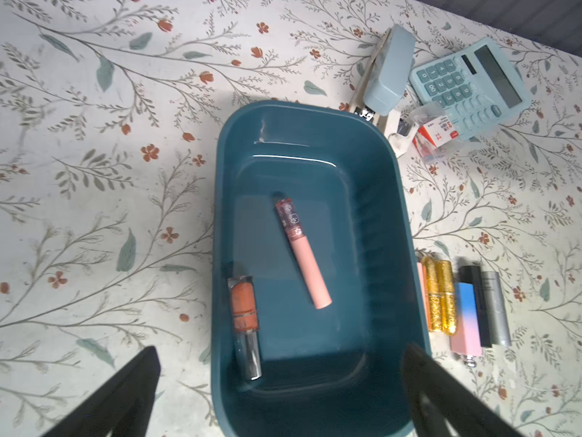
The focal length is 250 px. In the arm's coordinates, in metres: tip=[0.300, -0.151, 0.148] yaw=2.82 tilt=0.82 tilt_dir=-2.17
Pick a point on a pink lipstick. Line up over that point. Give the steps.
Pink lipstick: pixel (302, 252)
Going straight down, the gripper lands at: (241, 328)
Gap right in the picture ≈ 0.057 m
Gap up in the picture ≈ 0.061 m
Picture right, in the arm's axes = (cos(yaw), sin(yaw)) = (cos(2.82), sin(2.82)) = (-0.949, 0.316)
Picture up, in the arm's axes = (-sin(yaw), cos(yaw)) = (-0.316, -0.949)
Move = gap right × picture right + gap up × picture up = 0.057 × (-0.949, 0.316) + 0.061 × (-0.316, -0.949) = (-0.073, -0.040) m
New position = tip + move = (0.300, -0.151) + (-0.073, -0.040) = (0.227, -0.191) m
Length of the move = √((-0.073)² + (-0.040)²) = 0.083 m
Already lined up (within 0.02 m)? 0.083 ≥ 0.02, so no
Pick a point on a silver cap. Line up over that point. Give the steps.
Silver cap: pixel (244, 318)
Going straight down, the gripper lands at: (241, 328)
Gap right in the picture ≈ 0.004 m
Gap up in the picture ≈ 0.008 m
Picture right, in the arm's axes = (cos(yaw), sin(yaw)) = (cos(2.82), sin(2.82)) = (-0.949, 0.316)
Picture up, in the arm's axes = (-sin(yaw), cos(yaw)) = (-0.316, -0.949)
Move = gap right × picture right + gap up × picture up = 0.004 × (-0.949, 0.316) + 0.008 × (-0.316, -0.949) = (-0.006, -0.006) m
New position = tip + move = (0.300, -0.151) + (-0.006, -0.006) = (0.294, -0.157) m
Length of the move = √((-0.006)² + (-0.006)²) = 0.008 m
Already lined up (within 0.02 m)? 0.008 < 0.02, so yes
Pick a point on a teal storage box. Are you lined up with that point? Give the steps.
Teal storage box: pixel (345, 227)
Going straight down, the gripper lands at: (241, 328)
Gap right in the picture ≈ 0.113 m
Gap up in the picture ≈ 0.092 m
Picture right, in the arm's axes = (cos(yaw), sin(yaw)) = (cos(2.82), sin(2.82)) = (-0.949, 0.316)
Picture up, in the arm's axes = (-sin(yaw), cos(yaw)) = (-0.316, -0.949)
Move = gap right × picture right + gap up × picture up = 0.113 × (-0.949, 0.316) + 0.092 × (-0.316, -0.949) = (-0.136, -0.052) m
New position = tip + move = (0.300, -0.151) + (-0.136, -0.052) = (0.164, -0.203) m
Length of the move = √((-0.136)² + (-0.052)²) = 0.146 m
Lined up (within 0.02 m)? 0.146 ≥ 0.02, so no
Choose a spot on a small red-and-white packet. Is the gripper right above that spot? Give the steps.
Small red-and-white packet: pixel (435, 132)
Going straight down, the gripper lands at: (241, 328)
Gap right in the picture ≈ 0.239 m
Gap up in the picture ≈ 0.210 m
Picture right, in the arm's axes = (cos(yaw), sin(yaw)) = (cos(2.82), sin(2.82)) = (-0.949, 0.316)
Picture up, in the arm's axes = (-sin(yaw), cos(yaw)) = (-0.316, -0.949)
Move = gap right × picture right + gap up × picture up = 0.239 × (-0.949, 0.316) + 0.210 × (-0.316, -0.949) = (-0.293, -0.124) m
New position = tip + move = (0.300, -0.151) + (-0.293, -0.124) = (0.007, -0.275) m
Length of the move = √((-0.293)² + (-0.124)²) = 0.318 m
Lined up (within 0.02 m)? 0.318 ≥ 0.02, so no
